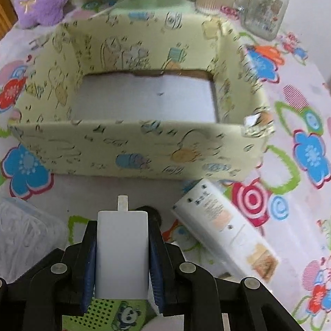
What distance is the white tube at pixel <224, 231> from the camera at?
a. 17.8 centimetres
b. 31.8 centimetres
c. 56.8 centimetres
a. 17.8 centimetres
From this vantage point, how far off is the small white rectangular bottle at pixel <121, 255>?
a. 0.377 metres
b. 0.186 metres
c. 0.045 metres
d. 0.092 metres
d. 0.092 metres
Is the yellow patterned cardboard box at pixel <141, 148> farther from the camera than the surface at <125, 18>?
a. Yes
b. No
b. No
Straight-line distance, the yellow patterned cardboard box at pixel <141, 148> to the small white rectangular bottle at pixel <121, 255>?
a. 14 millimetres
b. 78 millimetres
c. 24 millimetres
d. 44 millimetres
b. 78 millimetres
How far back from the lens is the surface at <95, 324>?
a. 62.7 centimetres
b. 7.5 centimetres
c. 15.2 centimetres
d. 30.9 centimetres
c. 15.2 centimetres
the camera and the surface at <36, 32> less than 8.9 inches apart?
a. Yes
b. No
b. No
